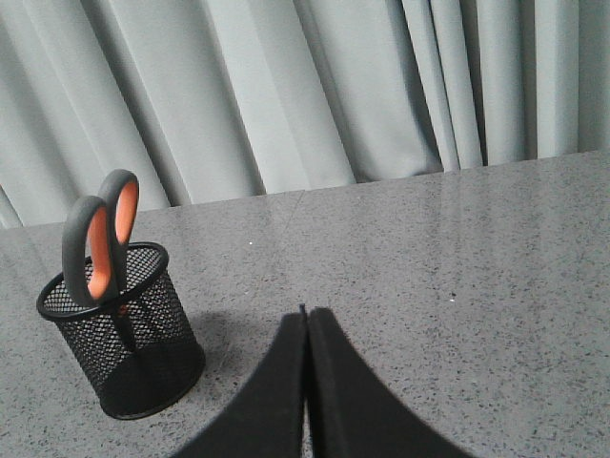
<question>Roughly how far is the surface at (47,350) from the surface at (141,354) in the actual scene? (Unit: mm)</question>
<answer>175 mm</answer>
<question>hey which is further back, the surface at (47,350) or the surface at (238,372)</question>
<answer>the surface at (47,350)</answer>
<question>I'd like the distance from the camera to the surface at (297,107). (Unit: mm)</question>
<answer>592 mm</answer>
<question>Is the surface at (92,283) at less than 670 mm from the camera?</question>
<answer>yes</answer>
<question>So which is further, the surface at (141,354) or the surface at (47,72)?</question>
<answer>the surface at (47,72)</answer>
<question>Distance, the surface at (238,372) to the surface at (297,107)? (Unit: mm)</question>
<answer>354 mm</answer>
